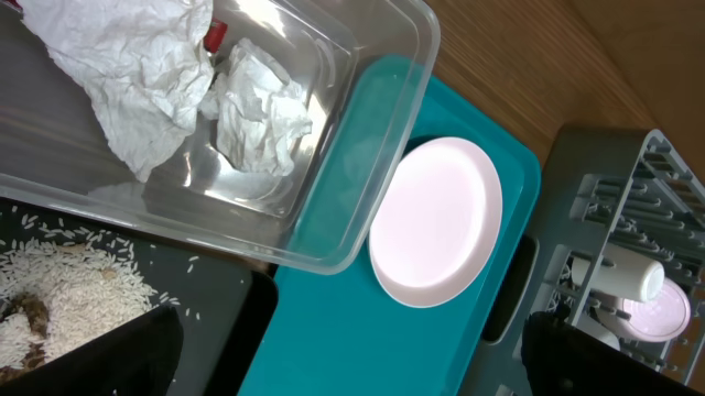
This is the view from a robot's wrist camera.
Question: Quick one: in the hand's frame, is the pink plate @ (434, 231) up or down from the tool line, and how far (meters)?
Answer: down: 0.142

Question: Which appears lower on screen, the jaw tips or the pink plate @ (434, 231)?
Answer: the jaw tips

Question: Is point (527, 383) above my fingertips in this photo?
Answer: no

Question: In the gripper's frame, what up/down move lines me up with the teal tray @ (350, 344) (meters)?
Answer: down: 0.234

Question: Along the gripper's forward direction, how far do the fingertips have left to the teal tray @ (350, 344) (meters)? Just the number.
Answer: 0.201

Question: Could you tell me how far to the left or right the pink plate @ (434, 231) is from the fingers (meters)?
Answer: right: 0.093

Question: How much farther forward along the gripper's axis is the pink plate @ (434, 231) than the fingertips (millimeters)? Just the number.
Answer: 281

